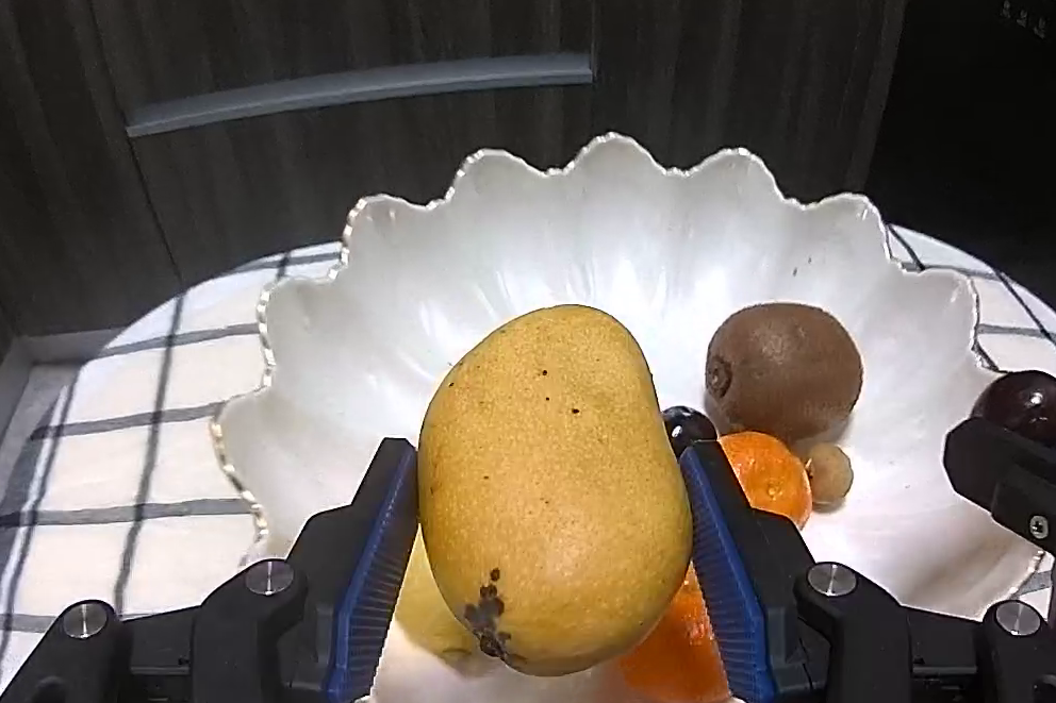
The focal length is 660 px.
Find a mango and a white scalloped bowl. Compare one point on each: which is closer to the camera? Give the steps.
Mango: at (554, 495), depth ≈ 9.8 cm
White scalloped bowl: at (624, 235), depth ≈ 32.0 cm
Comparison: 9.8 < 32.0
Closer to the camera: mango
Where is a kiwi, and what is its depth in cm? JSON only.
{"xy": [784, 370], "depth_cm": 22.9}
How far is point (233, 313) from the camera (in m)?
0.330
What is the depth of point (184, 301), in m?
0.336
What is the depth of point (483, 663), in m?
0.184
